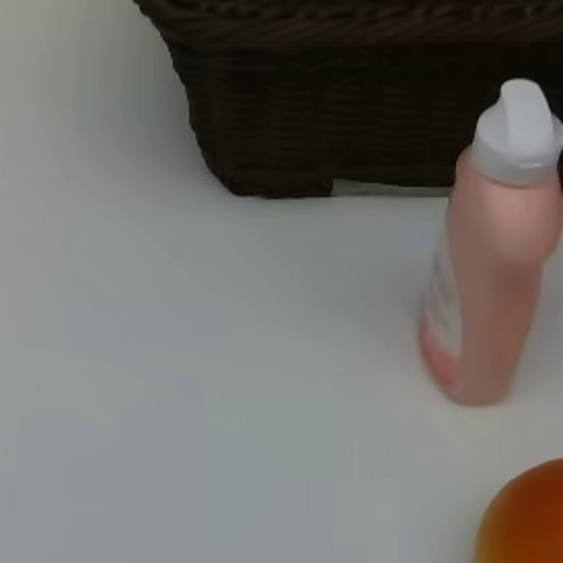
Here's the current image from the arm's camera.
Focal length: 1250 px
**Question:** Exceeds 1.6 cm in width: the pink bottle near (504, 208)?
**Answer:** yes

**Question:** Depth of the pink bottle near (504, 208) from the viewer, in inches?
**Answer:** The camera is 16.1 in from the pink bottle near (504, 208).

